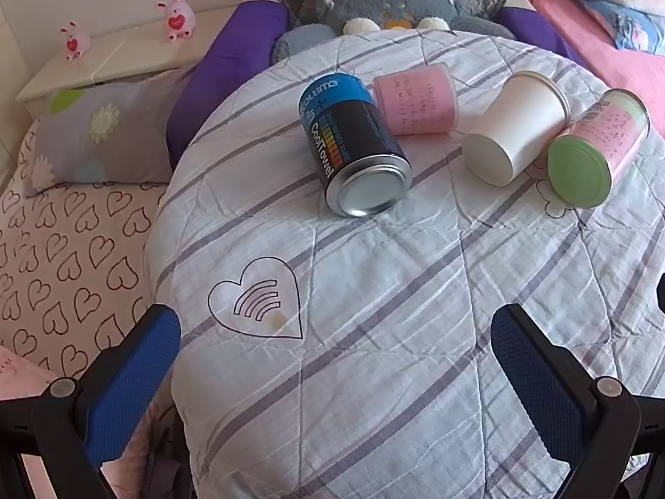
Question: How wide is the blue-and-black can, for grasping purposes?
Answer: Just about 5.9 cm.

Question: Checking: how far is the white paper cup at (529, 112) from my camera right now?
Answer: It's 27.7 cm away.

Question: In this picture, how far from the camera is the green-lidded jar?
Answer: I'd estimate 24.3 cm.

